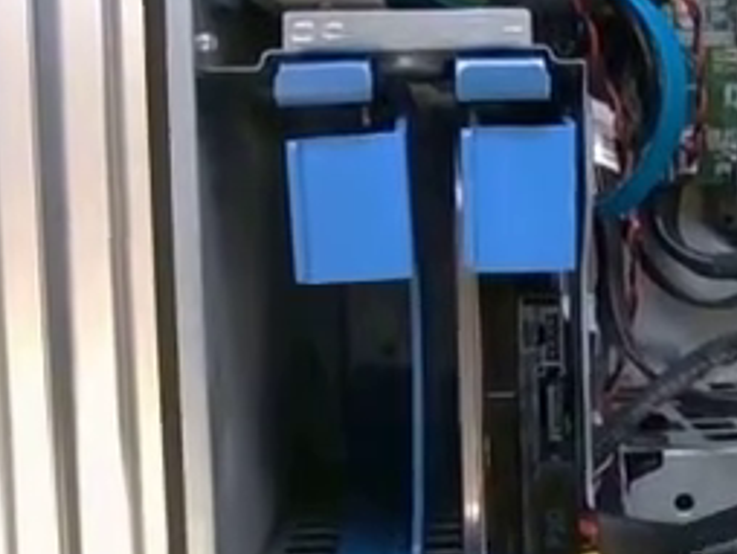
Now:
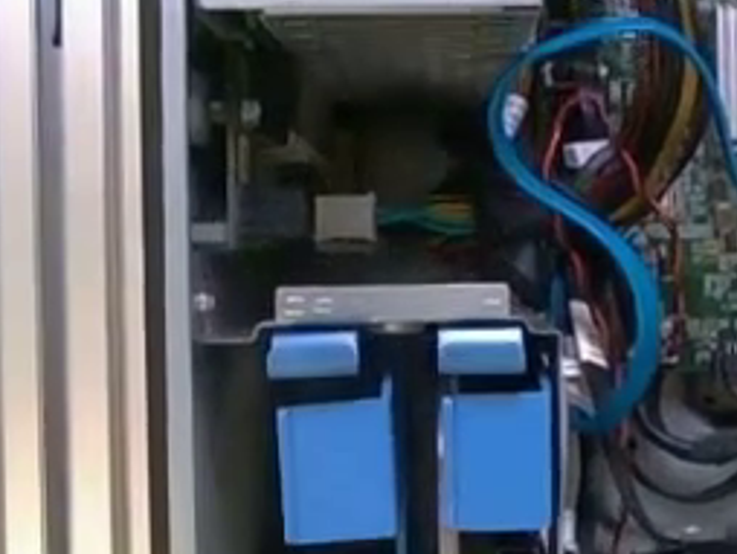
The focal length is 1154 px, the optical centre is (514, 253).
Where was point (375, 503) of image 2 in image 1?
[389, 244]
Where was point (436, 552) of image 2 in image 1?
[454, 297]
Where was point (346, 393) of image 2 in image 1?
[360, 126]
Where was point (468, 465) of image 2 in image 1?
[488, 201]
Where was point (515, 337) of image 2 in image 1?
[538, 64]
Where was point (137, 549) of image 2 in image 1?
[142, 368]
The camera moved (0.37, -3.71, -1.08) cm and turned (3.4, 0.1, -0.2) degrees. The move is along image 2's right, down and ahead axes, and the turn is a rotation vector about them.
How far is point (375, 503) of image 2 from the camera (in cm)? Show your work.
Match in image 1: (389, 244)
Lens distortion: small
With the camera's turn undone = (389, 244) rotated by (-3.4, -0.1, 0.2) degrees = (387, 312)
Disparity in y = 312 - 503 = -191 px
Pixels from centre = 312 - 253 = 59 px
Depth = (focal length * move down - pixels from centre * move ahead) / disparity = (1154 * (-3.71) - 59 * (-1.08)) / (-191) = (-4281.34 - (-63.72)) / (-191) = -4217.62 / (-191) = 22.1 cm
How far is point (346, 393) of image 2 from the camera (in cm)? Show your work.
Match in image 1: (360, 126)
Lens distortion: small
With the camera's turn undone = (360, 126) rotated by (-3.4, -0.1, 0.2) degrees = (359, 194)
Disparity in y = 194 - 393 = -199 px
Pixels from centre = 194 - 253 = -59 px
Depth = (focal length * move down - pixels from centre * move ahead) / disparity = (1154 * (-3.71) - (-59) * (-1.08)) / (-199) = (-4281.34 - 63.72) / (-199) = -4345.06 / (-199) = 21.8 cm
